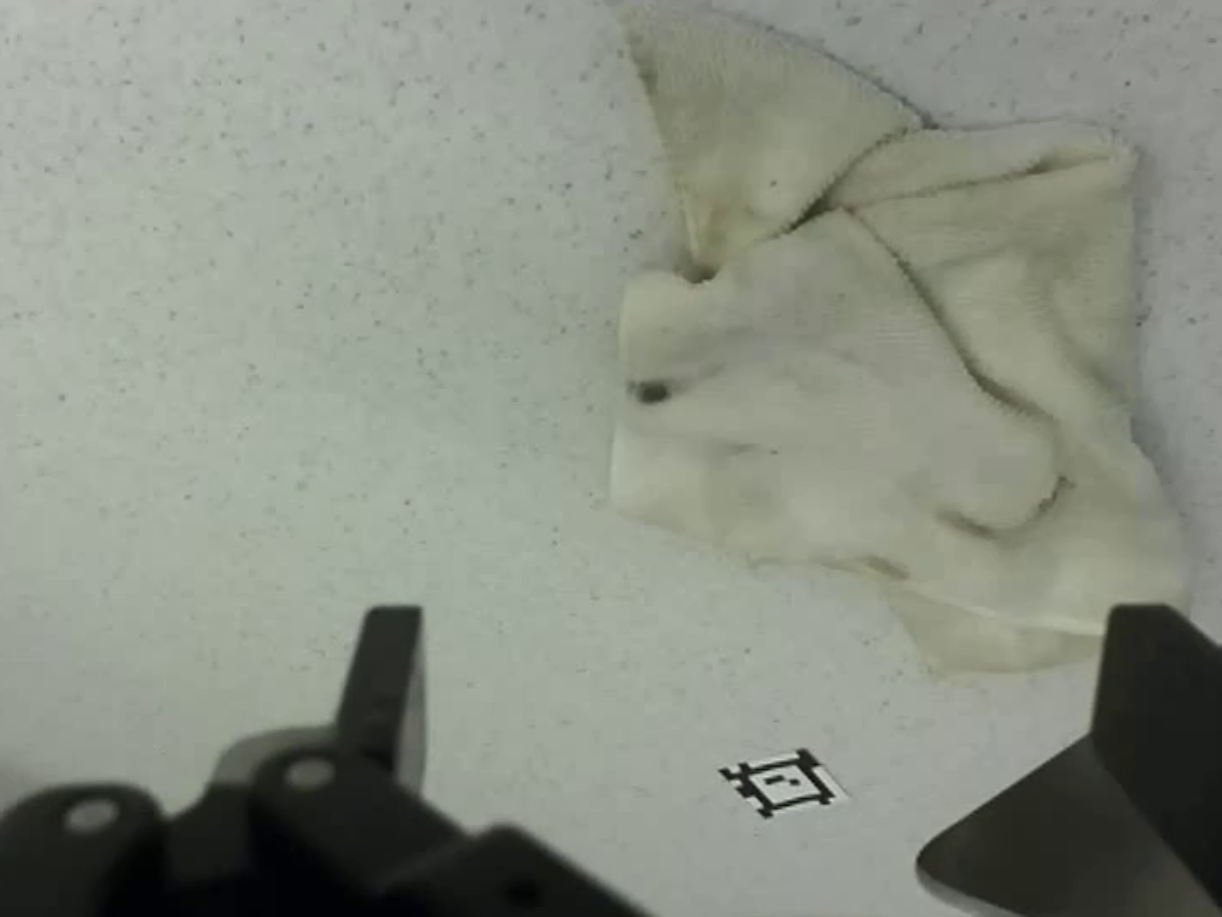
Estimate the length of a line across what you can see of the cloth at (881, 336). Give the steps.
Physical span: about 14.7 cm
Opposite edges: (616, 332), (1138, 341)
Span in pixels = sqrt((1138 - 616)^2 + (341 - 332)^2) = 522 px
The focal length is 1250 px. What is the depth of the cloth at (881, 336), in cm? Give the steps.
Depth = focal length * physical span / span in pixels = 1250 * 14.7 / 522 = 35.2 cm
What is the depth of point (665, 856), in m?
0.58
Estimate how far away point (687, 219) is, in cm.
34.2
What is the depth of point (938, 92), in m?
0.31
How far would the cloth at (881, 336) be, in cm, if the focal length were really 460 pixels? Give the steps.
Depth = focal length * physical span / span in pixels = 460 * 14.7 / 522 = 13.0 cm
